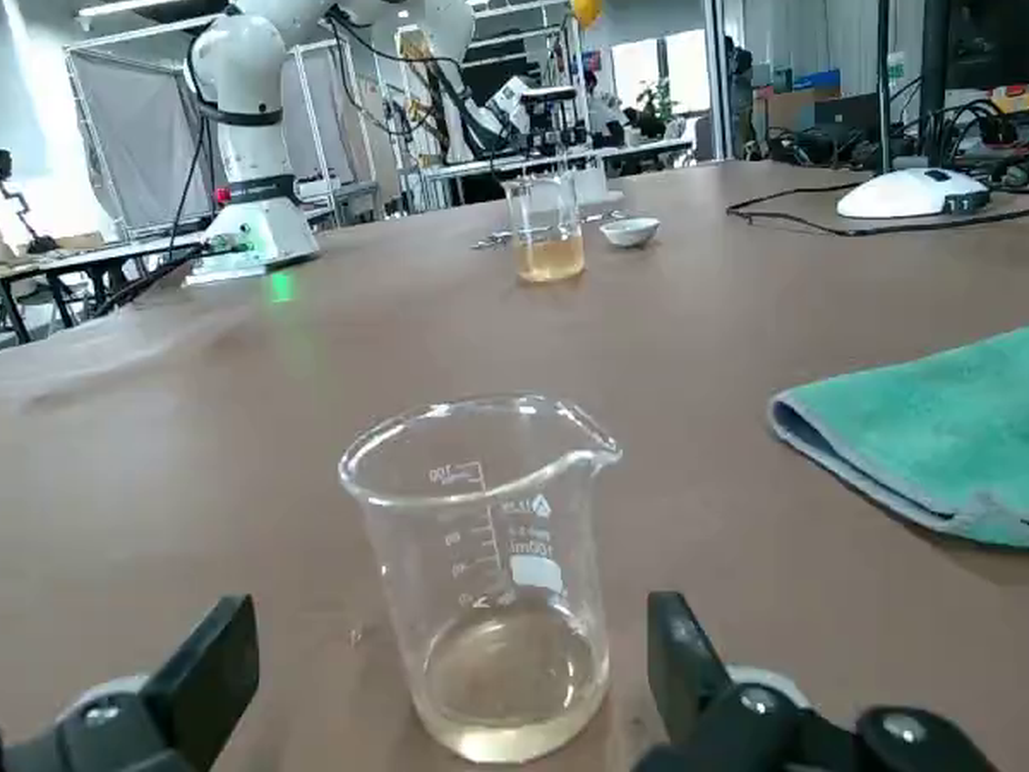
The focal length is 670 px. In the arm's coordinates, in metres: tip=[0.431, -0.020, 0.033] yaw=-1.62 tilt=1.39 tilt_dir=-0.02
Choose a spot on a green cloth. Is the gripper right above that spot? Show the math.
Green cloth: at (935, 436)
Going straight down, the gripper lands at: (458, 595)
Gap right in the picture ≈ 0.165 m
Gap up in the picture ≈ 0.087 m
Picture right, in the arm's axes = (cos(yaw), sin(yaw)) = (cos(-1.62), sin(-1.62)) = (-0.049, -0.999)
Picture up, in the arm's axes = (-sin(yaw), cos(yaw)) = (0.999, -0.049)
Move = gap right * picture right + gap up * picture up = 0.165 * (-0.049, -0.999) + 0.087 * (0.999, -0.049) = (0.079, -0.169) m
Goal = tip + move = (0.431, -0.020) + (0.079, -0.169) = (0.510, -0.189) m
Distance to move = sqrt(0.079^2 + (-0.169)^2) = 0.187 m
Lined up (within 0.02 m)? 0.187 >= 0.02, so no
